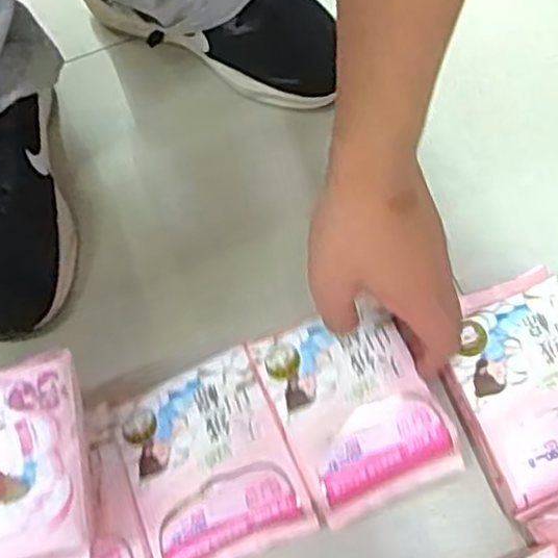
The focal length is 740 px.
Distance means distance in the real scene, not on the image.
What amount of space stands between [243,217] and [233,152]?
0.212 feet

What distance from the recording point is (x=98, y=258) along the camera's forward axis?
611 millimetres

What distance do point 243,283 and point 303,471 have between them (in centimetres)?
17.1

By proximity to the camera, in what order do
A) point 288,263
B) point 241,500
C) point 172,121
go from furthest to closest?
point 172,121
point 288,263
point 241,500

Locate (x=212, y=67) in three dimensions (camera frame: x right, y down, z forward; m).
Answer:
(-0.060, -0.192, 0.662)

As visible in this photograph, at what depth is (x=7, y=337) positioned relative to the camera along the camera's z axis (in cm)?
57.4

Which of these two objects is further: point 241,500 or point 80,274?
point 80,274

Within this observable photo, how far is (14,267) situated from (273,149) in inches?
8.80

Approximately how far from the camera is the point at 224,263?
598 mm

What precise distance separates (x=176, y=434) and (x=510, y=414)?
209 mm

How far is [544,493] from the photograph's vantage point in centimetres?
45.2

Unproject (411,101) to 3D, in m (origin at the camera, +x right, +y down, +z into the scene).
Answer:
(0.065, -0.087, 0.355)

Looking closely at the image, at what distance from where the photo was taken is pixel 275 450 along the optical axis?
47.7 cm

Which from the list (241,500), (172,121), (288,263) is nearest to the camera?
(241,500)

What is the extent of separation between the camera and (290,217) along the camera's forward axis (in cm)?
60.3

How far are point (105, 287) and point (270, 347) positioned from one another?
0.553ft

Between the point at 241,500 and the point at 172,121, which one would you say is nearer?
the point at 241,500

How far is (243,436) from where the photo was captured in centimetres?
48.3

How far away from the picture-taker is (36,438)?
411mm

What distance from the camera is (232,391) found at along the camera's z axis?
49.6 centimetres

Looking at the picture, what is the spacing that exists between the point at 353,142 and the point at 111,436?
0.826 feet

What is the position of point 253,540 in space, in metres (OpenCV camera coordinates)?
(-0.014, 0.156, 0.474)
